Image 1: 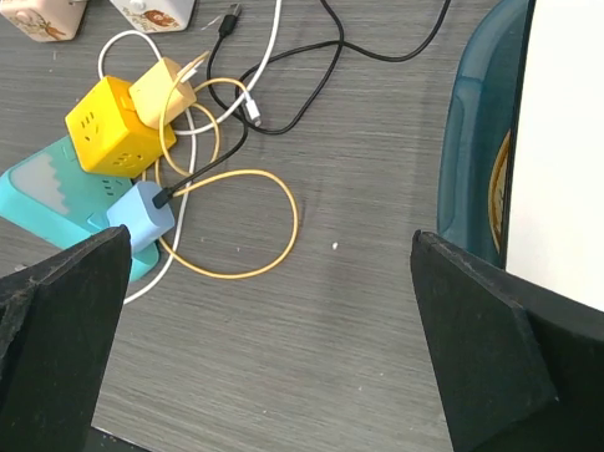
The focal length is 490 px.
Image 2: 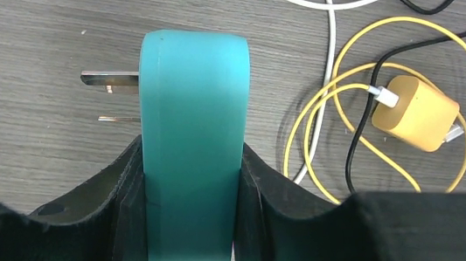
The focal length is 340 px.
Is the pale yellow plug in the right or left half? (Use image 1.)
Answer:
Left
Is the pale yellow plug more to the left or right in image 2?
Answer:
Right
